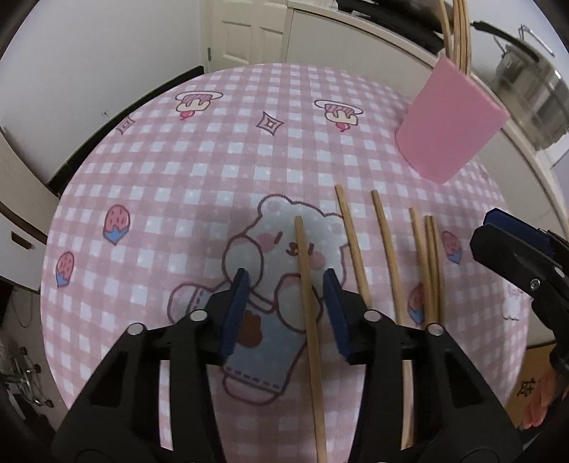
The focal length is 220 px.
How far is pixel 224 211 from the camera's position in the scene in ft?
0.46

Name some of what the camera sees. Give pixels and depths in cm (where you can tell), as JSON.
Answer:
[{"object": "white door", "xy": [248, 32], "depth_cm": 87.2}, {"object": "pink cup", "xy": [448, 124], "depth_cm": 13.2}, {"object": "pink checked cloth", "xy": [213, 160], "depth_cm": 15.9}, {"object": "steel pot", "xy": [530, 93]}]

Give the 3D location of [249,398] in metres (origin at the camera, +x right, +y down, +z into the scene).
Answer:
(-0.021, 0.100, 0.093)

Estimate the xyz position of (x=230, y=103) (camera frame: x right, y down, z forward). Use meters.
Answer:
(-0.055, -0.115, 0.192)

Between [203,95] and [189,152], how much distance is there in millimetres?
86

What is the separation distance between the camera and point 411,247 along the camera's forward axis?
0.485 ft

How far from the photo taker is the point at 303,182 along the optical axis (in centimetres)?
16.0

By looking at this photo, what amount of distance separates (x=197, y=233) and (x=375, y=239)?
0.12 metres

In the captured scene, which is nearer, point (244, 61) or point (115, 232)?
point (115, 232)

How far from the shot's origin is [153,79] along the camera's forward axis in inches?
39.82

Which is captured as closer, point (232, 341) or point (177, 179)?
point (232, 341)

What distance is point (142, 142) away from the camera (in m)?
0.16

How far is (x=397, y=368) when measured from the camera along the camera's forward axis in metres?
0.05

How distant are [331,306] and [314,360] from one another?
0.140 ft

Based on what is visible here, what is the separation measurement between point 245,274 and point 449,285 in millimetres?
158

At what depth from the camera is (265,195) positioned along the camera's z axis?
0.493ft

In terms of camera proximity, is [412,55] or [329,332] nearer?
[329,332]

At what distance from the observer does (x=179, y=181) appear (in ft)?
0.48
